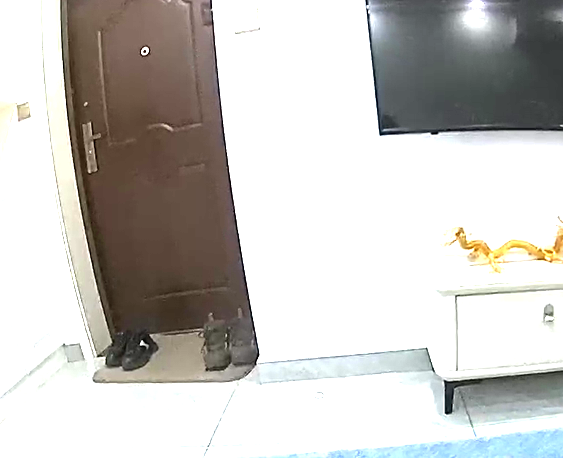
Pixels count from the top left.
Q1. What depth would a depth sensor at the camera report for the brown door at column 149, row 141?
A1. Roughly 2.3 meters

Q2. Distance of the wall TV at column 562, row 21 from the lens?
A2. Roughly 1.3 meters

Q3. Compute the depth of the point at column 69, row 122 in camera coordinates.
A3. Roughly 2.3 meters

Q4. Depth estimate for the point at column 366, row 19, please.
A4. Roughly 1.5 meters

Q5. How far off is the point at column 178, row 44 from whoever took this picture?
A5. Roughly 2.2 meters

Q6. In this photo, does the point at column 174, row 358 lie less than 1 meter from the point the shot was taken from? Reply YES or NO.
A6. NO

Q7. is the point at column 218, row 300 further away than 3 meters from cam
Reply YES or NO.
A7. NO

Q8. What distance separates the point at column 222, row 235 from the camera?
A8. Roughly 2.3 meters

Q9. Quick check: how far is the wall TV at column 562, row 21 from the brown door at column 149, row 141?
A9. Roughly 1.8 meters

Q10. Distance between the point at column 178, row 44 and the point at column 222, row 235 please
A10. Roughly 1.0 meters

